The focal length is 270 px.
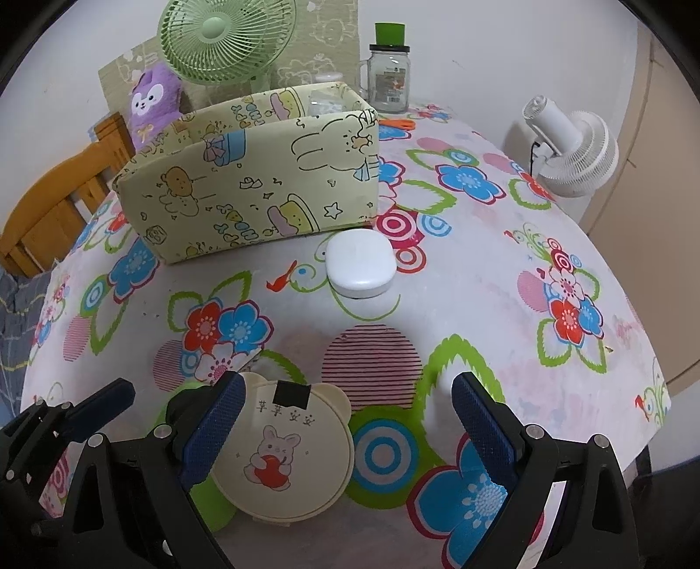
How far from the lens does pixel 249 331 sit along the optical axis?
6.62 inches

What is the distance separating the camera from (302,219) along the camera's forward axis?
195 mm

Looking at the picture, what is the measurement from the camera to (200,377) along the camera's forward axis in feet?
0.493

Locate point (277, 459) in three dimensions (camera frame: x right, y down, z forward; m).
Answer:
(-0.033, 0.074, 0.106)

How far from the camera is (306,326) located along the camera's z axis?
169 mm

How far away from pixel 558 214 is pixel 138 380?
44.1cm

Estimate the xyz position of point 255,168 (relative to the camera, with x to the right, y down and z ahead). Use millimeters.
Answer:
(-59, -84, 151)

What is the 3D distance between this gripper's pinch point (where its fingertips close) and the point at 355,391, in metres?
0.021

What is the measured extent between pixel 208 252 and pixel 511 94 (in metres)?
0.833

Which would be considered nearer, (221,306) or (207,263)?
(221,306)

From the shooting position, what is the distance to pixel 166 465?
5.2cm

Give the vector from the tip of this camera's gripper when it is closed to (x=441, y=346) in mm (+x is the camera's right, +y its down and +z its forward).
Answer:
(56, -8, 27)

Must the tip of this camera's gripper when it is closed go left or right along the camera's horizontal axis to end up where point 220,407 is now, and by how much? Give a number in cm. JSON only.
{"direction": "left", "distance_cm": 5.0}

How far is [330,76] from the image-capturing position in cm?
38.4

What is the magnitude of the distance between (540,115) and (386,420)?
2.328 ft

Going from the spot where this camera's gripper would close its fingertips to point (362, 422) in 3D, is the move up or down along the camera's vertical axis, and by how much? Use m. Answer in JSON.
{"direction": "down", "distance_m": 0.029}

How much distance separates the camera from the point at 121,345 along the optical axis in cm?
16.3

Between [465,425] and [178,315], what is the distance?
0.200 meters

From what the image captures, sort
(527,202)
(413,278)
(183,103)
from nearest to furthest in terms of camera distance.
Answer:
(413,278) < (527,202) < (183,103)

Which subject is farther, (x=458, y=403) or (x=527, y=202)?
(x=527, y=202)

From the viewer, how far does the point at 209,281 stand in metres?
0.194

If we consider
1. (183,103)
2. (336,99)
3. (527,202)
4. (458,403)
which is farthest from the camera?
(183,103)

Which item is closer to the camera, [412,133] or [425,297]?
[425,297]

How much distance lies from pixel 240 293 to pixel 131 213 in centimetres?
11.2

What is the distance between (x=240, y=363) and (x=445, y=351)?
12.6 centimetres

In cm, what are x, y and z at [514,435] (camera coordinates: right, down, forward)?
(5.2, 4.3, 6.5)

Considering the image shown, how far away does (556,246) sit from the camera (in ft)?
0.669
